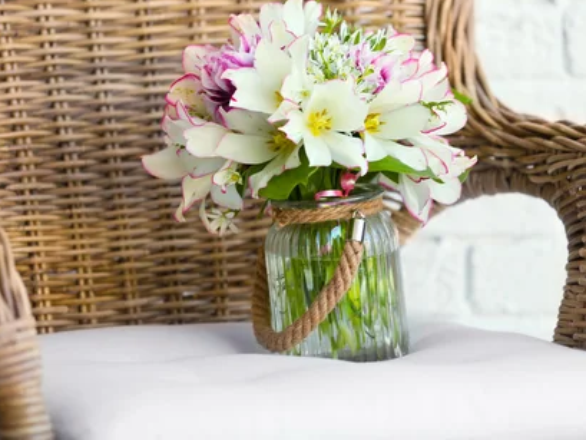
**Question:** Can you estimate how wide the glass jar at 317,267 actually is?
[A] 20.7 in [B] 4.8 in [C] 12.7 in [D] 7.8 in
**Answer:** B

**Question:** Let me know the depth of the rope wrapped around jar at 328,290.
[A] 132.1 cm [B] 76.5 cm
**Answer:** A

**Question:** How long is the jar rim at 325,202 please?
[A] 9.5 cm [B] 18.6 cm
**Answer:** A

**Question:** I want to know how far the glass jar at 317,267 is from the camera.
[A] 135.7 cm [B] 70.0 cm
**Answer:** A

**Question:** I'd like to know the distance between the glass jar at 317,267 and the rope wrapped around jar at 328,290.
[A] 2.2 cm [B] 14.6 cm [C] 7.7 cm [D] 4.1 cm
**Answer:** D

